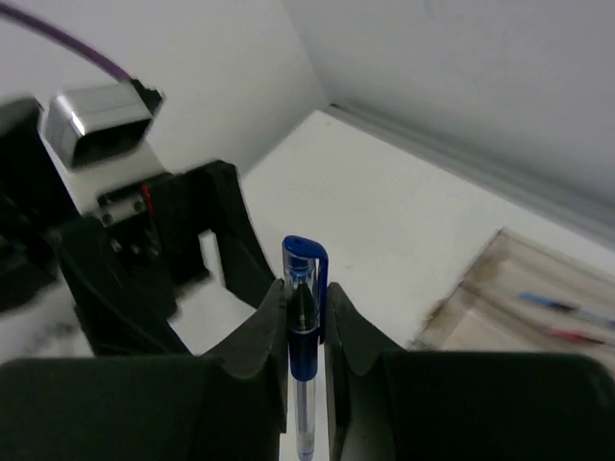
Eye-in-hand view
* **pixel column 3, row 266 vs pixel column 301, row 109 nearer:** Pixel column 3, row 266.
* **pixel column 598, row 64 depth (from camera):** 374 millimeters.
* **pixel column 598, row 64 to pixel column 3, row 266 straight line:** 545 millimeters.
